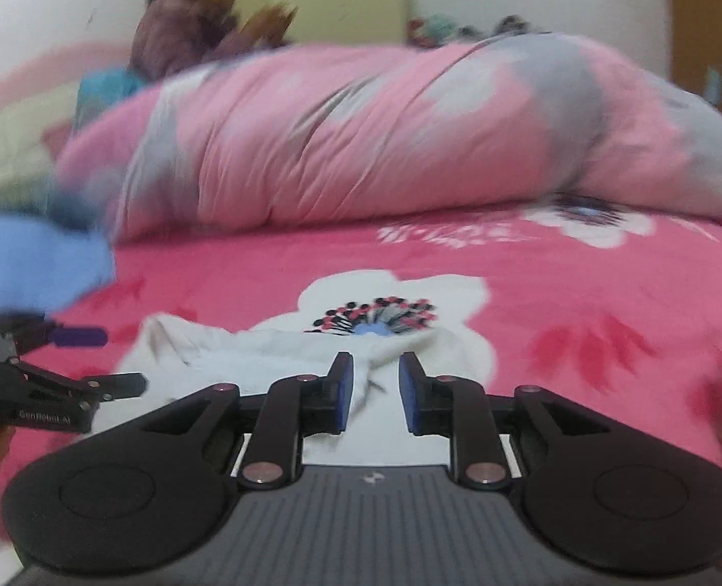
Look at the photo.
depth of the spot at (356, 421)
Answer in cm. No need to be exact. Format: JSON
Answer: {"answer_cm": 28}
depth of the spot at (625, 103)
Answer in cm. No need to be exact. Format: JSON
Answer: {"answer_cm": 43}
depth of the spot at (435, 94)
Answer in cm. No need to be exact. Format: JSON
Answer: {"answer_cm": 44}
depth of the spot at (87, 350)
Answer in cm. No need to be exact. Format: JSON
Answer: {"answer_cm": 38}
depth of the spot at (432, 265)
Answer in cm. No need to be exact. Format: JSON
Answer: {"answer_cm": 43}
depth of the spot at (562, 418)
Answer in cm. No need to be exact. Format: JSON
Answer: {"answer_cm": 7}
